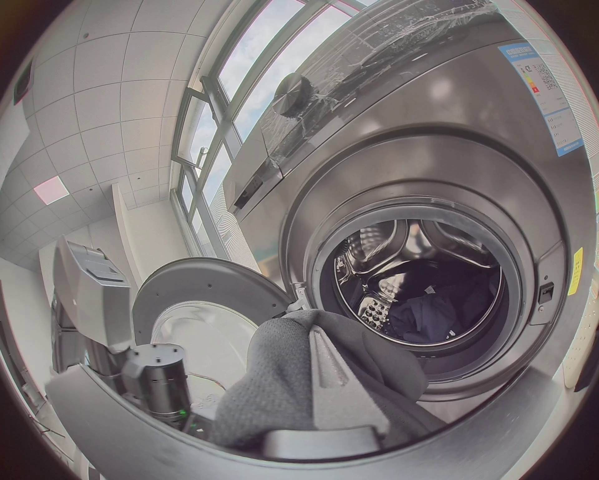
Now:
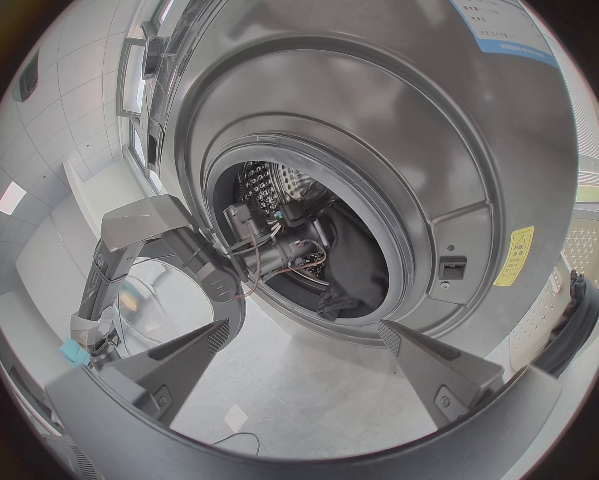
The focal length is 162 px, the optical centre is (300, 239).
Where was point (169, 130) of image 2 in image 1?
[295, 176]
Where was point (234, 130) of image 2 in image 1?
[397, 189]
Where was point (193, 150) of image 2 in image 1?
[321, 200]
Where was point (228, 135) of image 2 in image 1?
[386, 192]
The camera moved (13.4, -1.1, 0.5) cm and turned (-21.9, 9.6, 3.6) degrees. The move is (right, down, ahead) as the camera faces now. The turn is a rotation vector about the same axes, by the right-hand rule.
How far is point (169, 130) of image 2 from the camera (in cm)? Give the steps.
Match in image 1: (295, 176)
Lens distortion: too large to triangulate
Depth by eye ≈ 15.9 cm
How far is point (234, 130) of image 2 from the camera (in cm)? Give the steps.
Match in image 1: (397, 189)
Lens distortion: too large to triangulate
Depth by eye ≈ 12.8 cm
